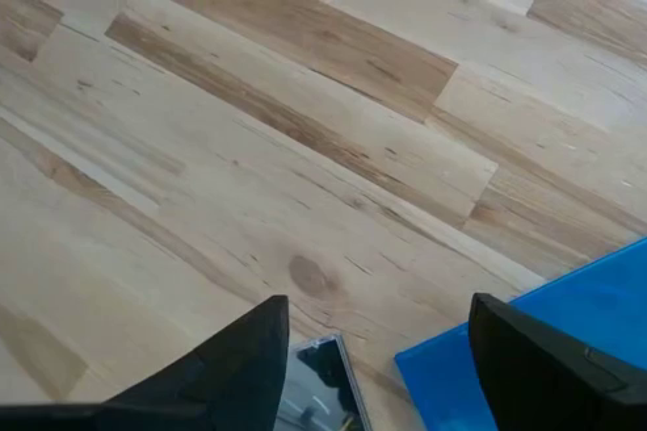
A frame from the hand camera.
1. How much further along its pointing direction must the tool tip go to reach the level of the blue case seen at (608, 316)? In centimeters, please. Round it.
9 cm forward.
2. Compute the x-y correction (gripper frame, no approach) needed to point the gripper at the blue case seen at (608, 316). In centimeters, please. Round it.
The alignment correction needed for the blue case seen at (608, 316) in the gripper frame is 12 cm to the right and 5 cm down.
